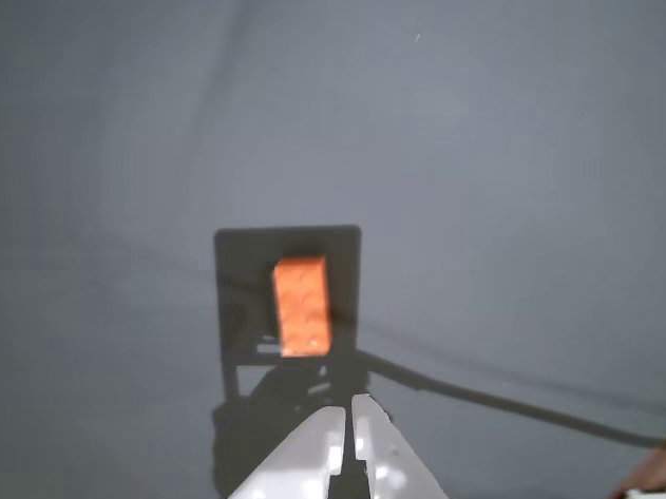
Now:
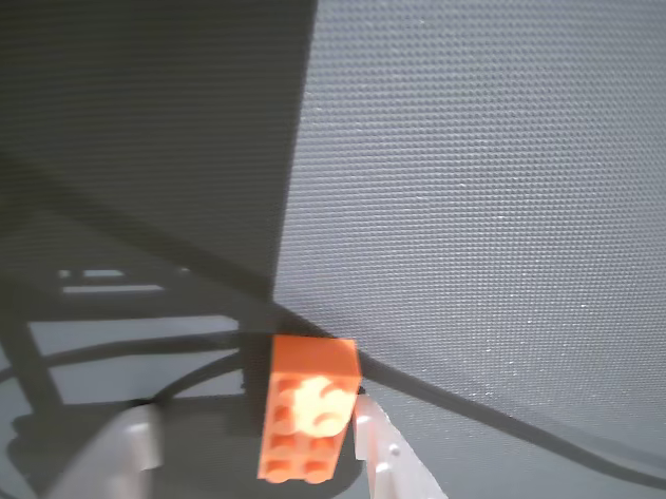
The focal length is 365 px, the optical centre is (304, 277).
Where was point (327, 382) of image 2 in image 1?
[301, 295]
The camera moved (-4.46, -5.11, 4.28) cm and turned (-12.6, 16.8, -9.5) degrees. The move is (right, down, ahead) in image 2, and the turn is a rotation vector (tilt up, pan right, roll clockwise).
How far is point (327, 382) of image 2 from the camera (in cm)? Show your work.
Same point in image 1: (301, 295)
Lens distortion: small
Without the rotation = (301, 295) rotated by (12.6, -16.8, 9.5) degrees = (194, 203)
Shift in y = 203 - 382 = -179 px
Pixels from centre = 203 - 277 = -74 px
Depth = (focal length * move down - pixels from centre * move ahead) / shift = (365 * (-5.11) - (-74) * 4.28) / (-179) = (-1865.15 - (-316.72)) / (-179) = -1548.43 / (-179) = 8.7 cm
